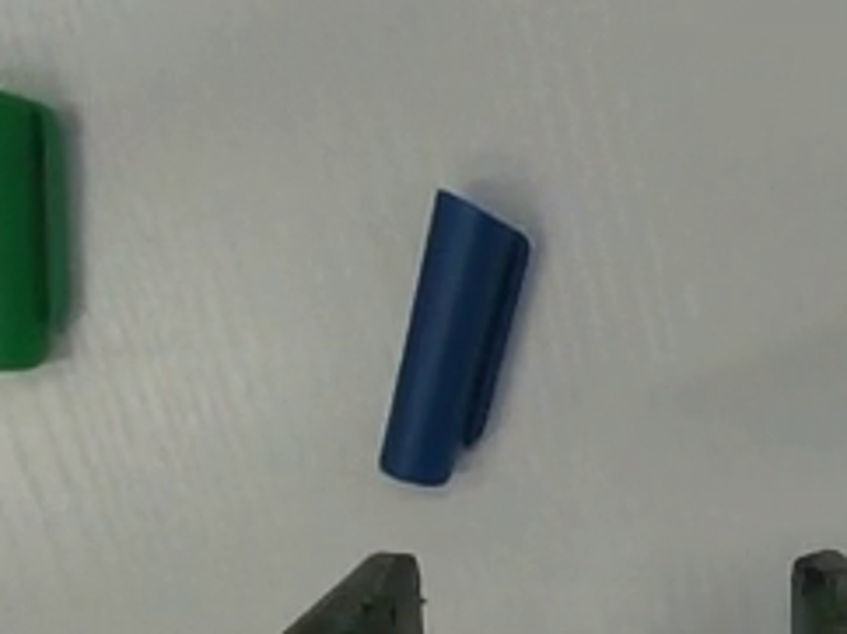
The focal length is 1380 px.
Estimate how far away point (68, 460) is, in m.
0.210
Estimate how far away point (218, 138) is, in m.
0.200
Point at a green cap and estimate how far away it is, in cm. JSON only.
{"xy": [8, 222], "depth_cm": 19.5}
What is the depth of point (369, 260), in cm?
20.3
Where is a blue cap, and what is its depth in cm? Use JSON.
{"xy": [456, 334], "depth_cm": 19.5}
